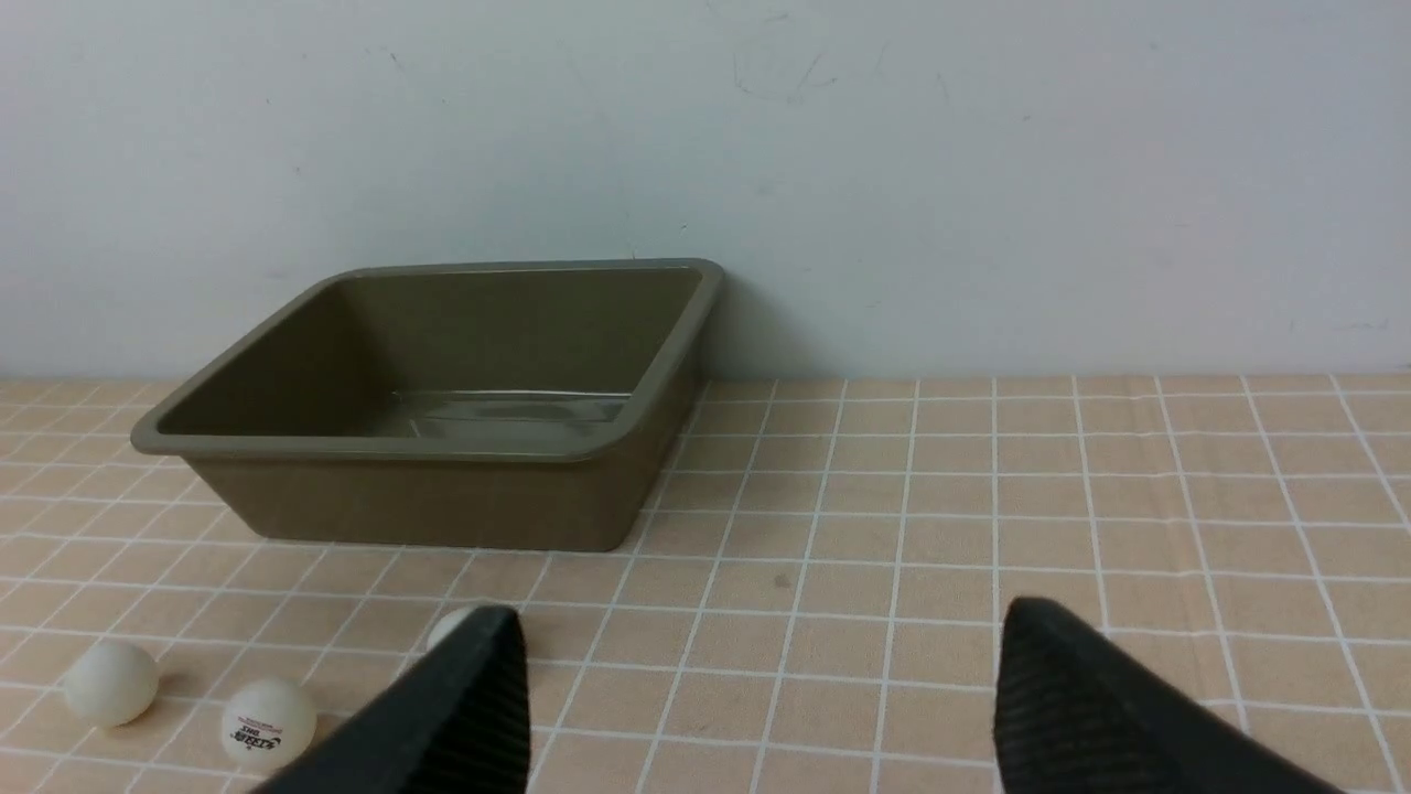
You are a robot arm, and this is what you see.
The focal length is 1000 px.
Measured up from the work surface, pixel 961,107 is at 0.18 meters.
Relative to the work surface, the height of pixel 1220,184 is 0.12 meters.
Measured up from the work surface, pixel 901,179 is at 0.14 meters.
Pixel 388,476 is 0.06 meters above the work surface.
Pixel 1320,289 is 0.05 meters above the work surface.
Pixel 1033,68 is 0.19 meters above the work surface.
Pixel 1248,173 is 0.13 meters above the work surface.
